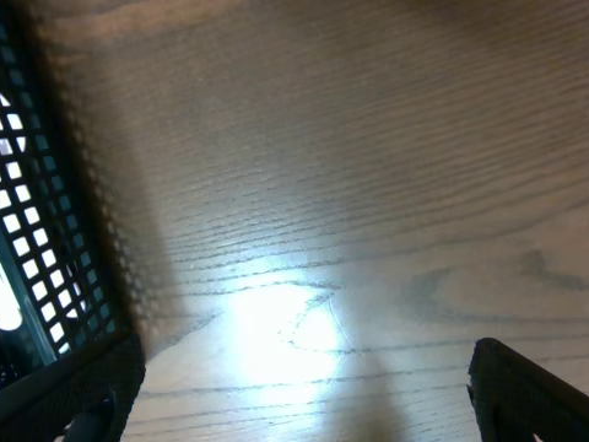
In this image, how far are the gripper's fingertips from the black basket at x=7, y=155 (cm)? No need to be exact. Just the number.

19

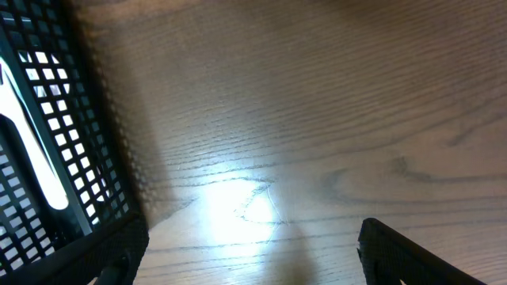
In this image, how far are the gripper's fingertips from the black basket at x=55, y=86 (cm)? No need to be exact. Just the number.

20

